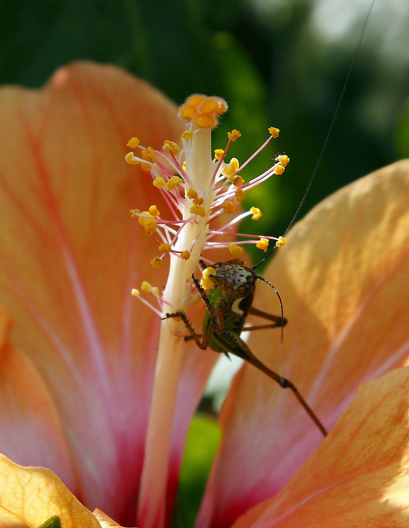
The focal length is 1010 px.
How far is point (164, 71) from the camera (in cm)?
19.8
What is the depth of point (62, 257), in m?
0.173
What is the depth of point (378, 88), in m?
0.225
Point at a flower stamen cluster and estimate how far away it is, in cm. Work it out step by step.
Location: (198, 188)
Edges: (185, 278), (204, 96)
Apparent span = √((204 − 185)² + (278 − 96)²) = 183 px
Actual span ≈ 2.8 cm
Distance = focal length × actual span ÷ apparent span = 1010 × 2.8 ÷ 183 = 15.5 cm
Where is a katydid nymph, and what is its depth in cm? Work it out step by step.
Location: (234, 318)
Edges: (200, 263), (324, 435)
Apparent span = √((324 − 200)² + (435 − 263)²) = 212 px
Actual span ≈ 3.4 cm
Distance = focal length × actual span ÷ apparent span = 1010 × 3.4 ÷ 212 = 16.2 cm
